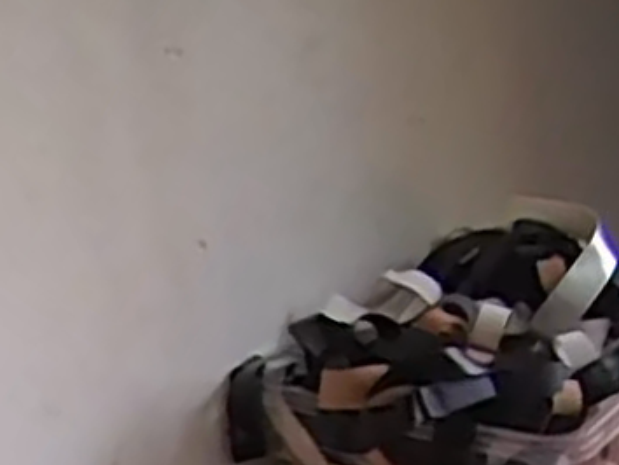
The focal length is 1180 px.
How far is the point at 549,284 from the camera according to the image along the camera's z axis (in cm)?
84.0

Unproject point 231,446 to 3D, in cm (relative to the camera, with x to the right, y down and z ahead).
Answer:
(-5.4, 14.9, 81.4)

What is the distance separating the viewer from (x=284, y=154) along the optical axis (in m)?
0.811

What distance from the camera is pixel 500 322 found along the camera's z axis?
2.707 ft

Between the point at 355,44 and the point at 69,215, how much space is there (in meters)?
0.266

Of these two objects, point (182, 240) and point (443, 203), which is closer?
point (182, 240)

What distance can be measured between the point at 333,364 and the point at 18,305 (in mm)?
198

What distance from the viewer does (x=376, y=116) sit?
2.886 feet

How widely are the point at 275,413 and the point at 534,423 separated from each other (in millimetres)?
173

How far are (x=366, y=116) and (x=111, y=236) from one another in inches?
9.37

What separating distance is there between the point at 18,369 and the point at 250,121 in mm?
231

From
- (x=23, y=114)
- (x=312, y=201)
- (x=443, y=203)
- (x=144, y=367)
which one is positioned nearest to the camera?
(x=23, y=114)

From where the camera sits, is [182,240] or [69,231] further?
[182,240]

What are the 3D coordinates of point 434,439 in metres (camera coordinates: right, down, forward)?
(0.075, 0.125, 0.717)

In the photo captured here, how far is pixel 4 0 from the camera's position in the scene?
24.74 inches

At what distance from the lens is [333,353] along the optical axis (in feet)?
2.384

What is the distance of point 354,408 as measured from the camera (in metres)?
0.719

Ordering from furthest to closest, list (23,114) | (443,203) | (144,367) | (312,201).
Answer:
(443,203)
(312,201)
(144,367)
(23,114)

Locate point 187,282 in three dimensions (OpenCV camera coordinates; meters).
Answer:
(-0.079, 0.032, 0.772)

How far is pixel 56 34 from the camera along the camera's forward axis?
66.5cm

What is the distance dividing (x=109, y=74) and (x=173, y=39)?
5.2 cm

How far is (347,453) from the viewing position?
775 millimetres

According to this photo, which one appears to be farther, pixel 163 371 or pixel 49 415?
pixel 163 371
